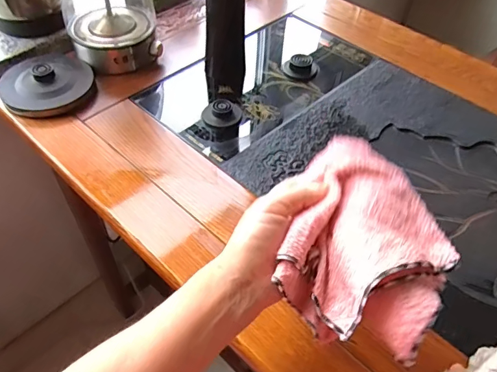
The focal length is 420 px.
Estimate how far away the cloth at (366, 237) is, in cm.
33.6
